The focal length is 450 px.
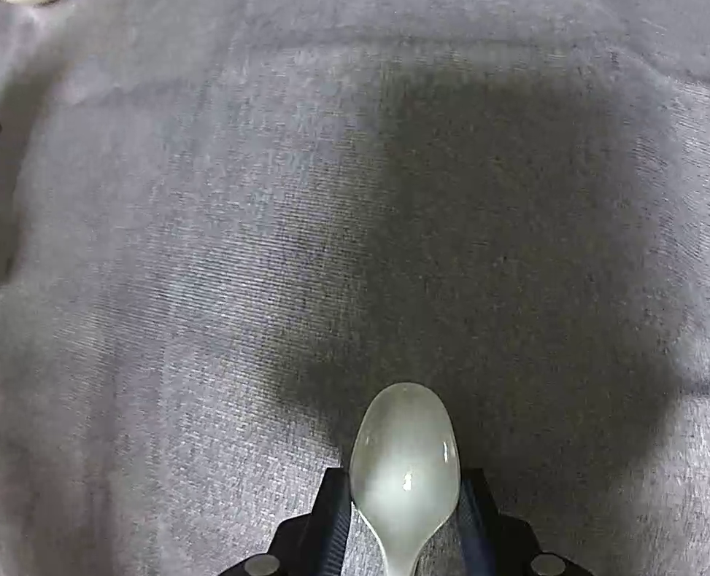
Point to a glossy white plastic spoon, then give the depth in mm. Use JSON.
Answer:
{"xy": [403, 468], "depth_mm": 99}

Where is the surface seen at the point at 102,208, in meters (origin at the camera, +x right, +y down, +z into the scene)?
(-0.092, -0.032, 0.144)

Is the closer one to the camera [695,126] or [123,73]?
[695,126]

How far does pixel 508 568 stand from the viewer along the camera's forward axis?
0.070 metres

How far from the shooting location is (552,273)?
0.103 m

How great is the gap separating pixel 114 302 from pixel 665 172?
0.172 metres

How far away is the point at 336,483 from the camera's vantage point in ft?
0.347

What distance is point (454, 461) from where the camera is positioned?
0.100 meters

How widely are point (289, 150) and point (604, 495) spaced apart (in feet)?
0.419

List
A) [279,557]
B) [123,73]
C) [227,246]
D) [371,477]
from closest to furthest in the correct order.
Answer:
[279,557] → [371,477] → [227,246] → [123,73]

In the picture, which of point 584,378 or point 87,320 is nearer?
point 584,378

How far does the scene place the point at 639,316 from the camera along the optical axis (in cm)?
9.6

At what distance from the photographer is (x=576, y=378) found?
0.098 meters

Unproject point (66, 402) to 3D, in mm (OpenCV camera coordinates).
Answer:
(-110, 38, 139)

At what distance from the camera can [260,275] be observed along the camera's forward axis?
4.85 inches

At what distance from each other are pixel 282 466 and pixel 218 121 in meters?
0.108

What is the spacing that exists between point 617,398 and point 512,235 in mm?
49

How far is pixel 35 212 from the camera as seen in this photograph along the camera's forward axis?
157 mm
